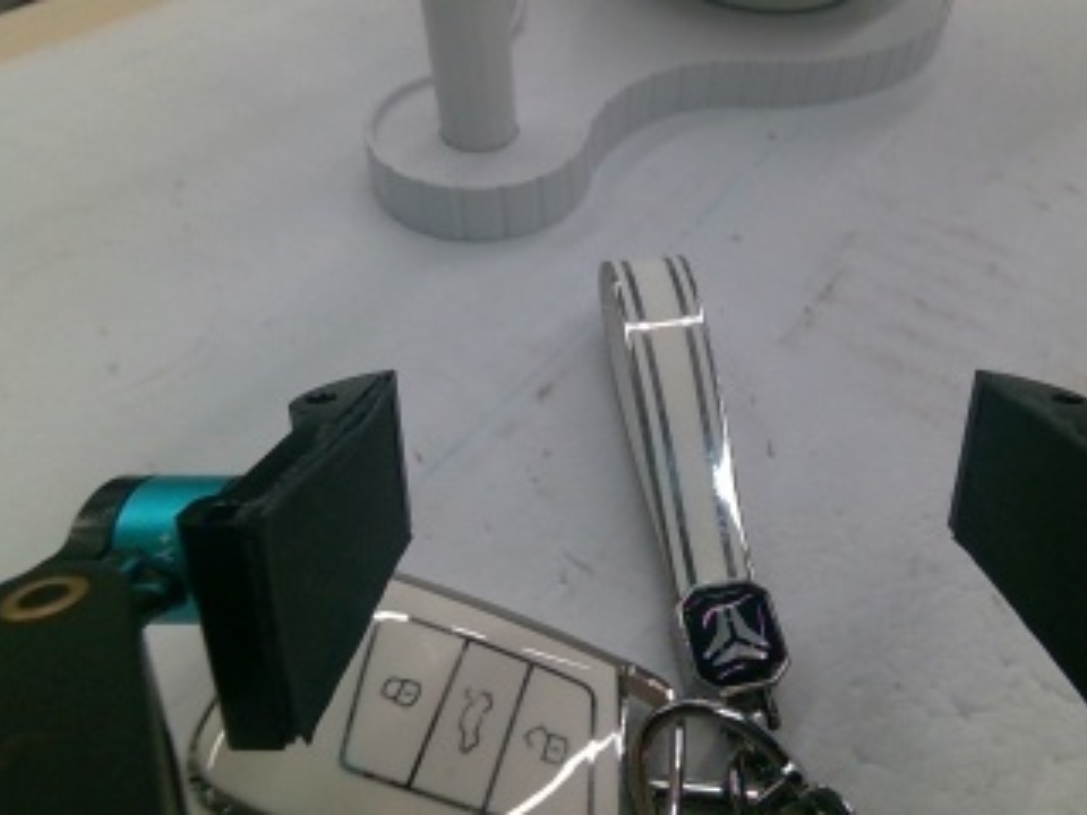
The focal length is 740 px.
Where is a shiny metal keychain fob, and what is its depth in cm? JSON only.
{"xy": [738, 657], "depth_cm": 11.8}
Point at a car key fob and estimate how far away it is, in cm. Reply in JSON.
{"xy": [480, 718], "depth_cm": 10.1}
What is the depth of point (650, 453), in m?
0.14
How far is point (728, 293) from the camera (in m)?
0.18
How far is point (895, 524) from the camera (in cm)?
14.3
